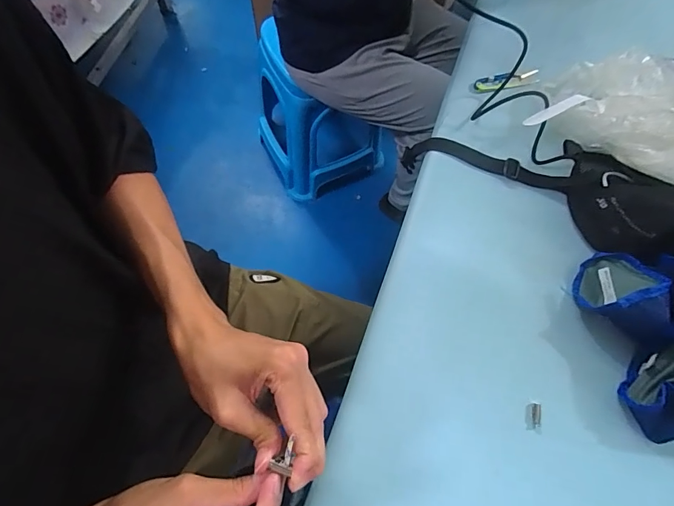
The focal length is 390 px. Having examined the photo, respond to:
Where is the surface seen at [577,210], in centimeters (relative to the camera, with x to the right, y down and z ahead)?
(33.4, -5.9, 54.7)

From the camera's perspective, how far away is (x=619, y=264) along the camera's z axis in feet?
1.632

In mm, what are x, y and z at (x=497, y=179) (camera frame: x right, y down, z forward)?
(232, -105, 567)

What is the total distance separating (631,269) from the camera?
19.29 inches

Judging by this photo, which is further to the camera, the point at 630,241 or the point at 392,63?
the point at 392,63

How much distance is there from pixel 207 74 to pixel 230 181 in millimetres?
538

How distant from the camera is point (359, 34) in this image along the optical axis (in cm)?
80.0

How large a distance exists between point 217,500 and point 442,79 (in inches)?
31.70

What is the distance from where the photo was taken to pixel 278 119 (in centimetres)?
144.7

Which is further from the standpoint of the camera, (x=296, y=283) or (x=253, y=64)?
(x=253, y=64)

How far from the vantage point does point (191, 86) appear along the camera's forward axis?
163.9 cm

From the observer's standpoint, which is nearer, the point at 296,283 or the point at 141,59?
the point at 296,283

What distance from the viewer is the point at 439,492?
0.438m

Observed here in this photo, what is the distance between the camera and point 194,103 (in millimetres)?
1598

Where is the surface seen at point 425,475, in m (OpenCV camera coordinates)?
(0.100, 0.253, 0.446)

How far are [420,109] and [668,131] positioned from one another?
452 millimetres

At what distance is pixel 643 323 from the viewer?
0.477 meters

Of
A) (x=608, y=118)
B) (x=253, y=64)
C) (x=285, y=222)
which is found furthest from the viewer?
(x=253, y=64)

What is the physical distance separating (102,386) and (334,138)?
1.301m

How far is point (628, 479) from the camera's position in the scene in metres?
0.440

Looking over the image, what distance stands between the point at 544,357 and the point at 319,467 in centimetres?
33.3

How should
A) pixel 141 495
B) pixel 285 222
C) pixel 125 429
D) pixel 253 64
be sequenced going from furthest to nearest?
pixel 253 64 > pixel 285 222 > pixel 125 429 > pixel 141 495

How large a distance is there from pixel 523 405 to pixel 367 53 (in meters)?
0.710
